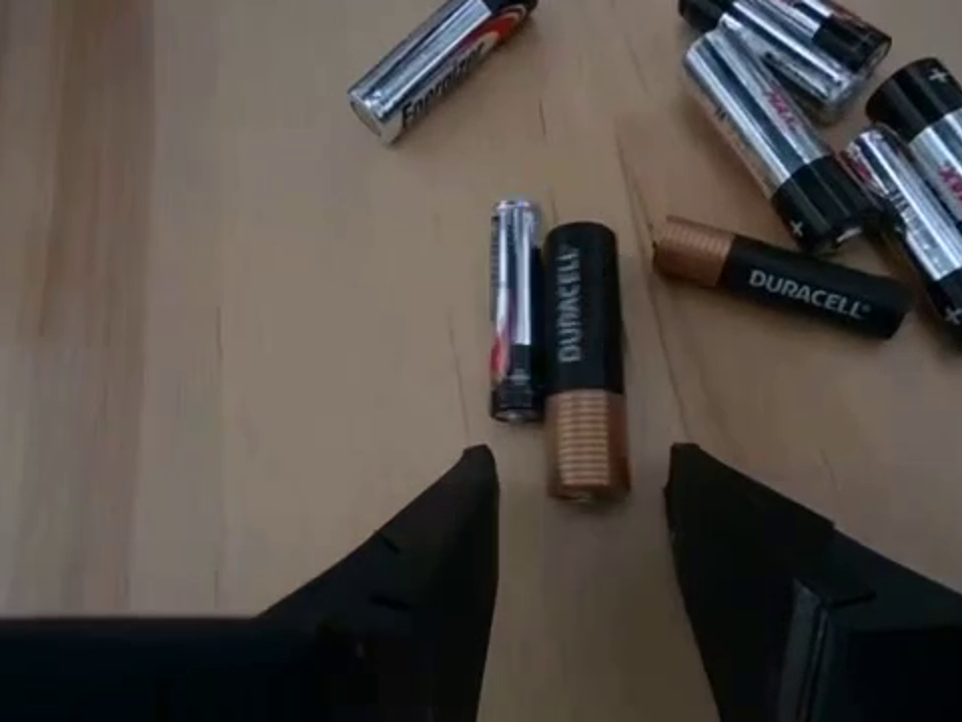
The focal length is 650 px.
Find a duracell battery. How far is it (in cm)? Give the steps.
Position in the image: (710, 257)
Edge pixels: (654, 242), (904, 314)
Apparent size = √((904 - 654)² + (314 - 242)²) = 260 px
Real size ≈ 4.4 cm
Distance from the camera = focal length · real size / apparent size = 650 · 4.4 / 260 = 11.0 cm
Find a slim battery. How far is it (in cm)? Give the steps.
Position in the image: (824, 209)
Edge pixels: (744, 163), (805, 117)
Apparent size = √((805 - 744)² + (163 - 117)²) = 76 px
Real size ≈ 1.3 cm
Distance from the camera = focal length · real size / apparent size = 650 · 1.3 / 76 = 11.1 cm
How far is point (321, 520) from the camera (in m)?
0.12
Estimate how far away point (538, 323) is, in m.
0.12
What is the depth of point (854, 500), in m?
0.11
